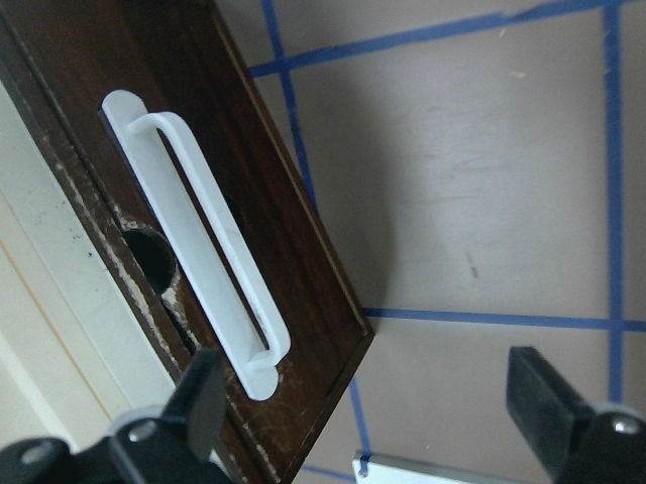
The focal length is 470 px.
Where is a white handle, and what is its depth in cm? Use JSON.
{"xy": [135, 126], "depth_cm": 26.4}
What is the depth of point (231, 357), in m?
0.282
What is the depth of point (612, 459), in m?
0.085
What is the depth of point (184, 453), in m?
0.092
